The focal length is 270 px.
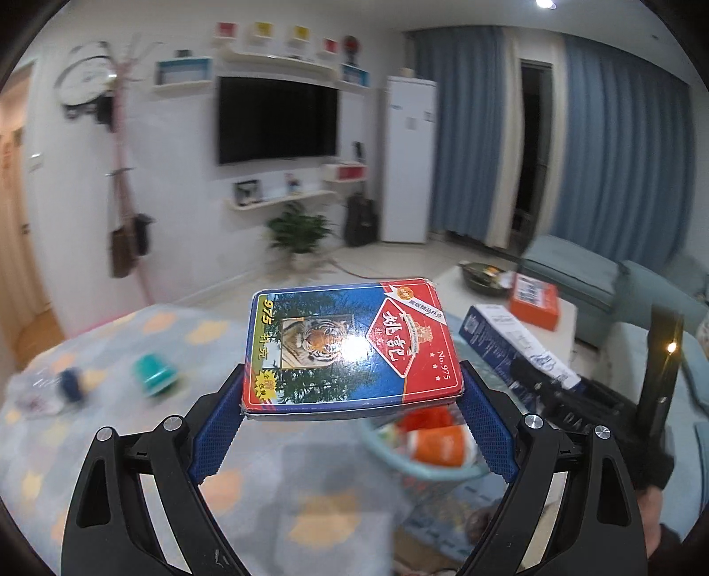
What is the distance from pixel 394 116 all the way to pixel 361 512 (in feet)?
8.599

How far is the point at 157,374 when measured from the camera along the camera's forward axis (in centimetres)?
21.4

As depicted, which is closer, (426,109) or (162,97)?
(162,97)

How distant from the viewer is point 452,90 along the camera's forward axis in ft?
6.668

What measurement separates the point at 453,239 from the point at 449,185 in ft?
1.971

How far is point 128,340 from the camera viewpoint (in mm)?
277

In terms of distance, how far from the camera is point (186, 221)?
4.719 feet

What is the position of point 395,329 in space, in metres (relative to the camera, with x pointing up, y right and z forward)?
(-0.015, 0.017, 0.111)

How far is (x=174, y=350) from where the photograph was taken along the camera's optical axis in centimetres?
27.5

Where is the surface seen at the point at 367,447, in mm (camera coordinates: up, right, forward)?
(-127, 10, 201)

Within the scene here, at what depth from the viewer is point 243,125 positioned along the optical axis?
1.406m

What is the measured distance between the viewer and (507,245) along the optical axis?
2391mm

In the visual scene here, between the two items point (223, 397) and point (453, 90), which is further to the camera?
point (453, 90)

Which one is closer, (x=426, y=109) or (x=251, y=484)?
(x=251, y=484)

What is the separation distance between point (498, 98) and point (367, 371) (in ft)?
9.242

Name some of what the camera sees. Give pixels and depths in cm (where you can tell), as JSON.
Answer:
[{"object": "table", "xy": [111, 402]}, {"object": "playing-card box", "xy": [350, 346], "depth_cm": 10.6}, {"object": "orange-and-white cup", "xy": [439, 448], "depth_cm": 37.6}, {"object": "clear bottle", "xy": [49, 390]}]

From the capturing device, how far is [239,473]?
0.546 ft

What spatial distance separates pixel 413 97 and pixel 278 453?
8.741 ft
